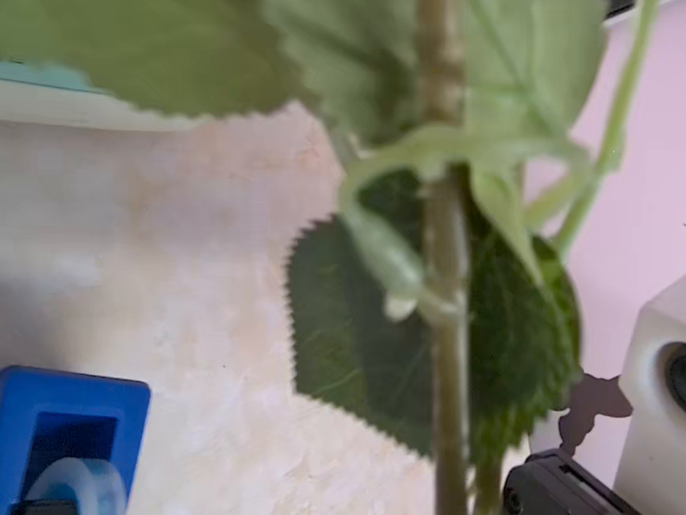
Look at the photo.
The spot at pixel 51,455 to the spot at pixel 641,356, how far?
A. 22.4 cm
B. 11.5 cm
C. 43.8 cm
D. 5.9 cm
A. 22.4 cm
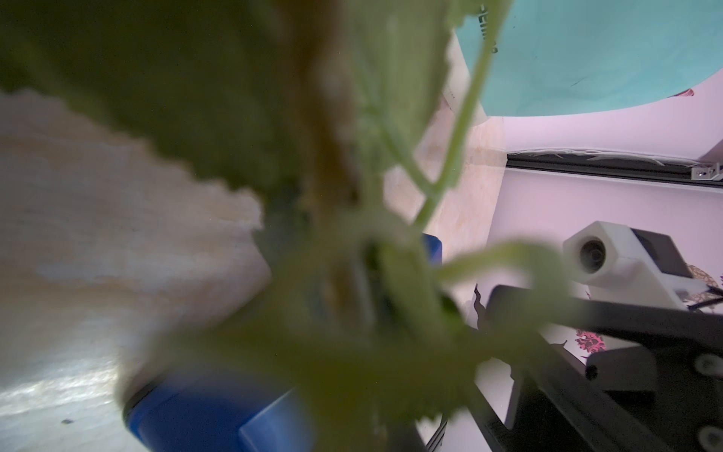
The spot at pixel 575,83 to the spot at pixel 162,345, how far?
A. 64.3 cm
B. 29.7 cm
B. 29.7 cm
